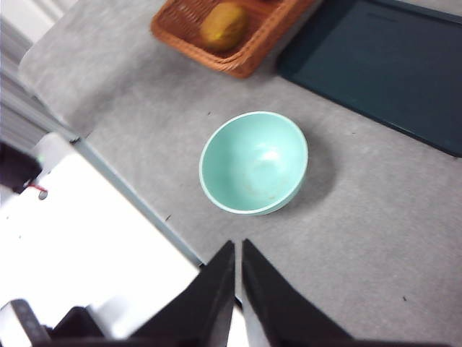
To set a sponge in the same half of the image as the part of the flat dark tray at pixel (382, 65), should the robot put it in the right or left half?
right
Which half of the picture (right or left) would you mask so that the part of the flat dark tray at pixel (382, 65) disappears?
right
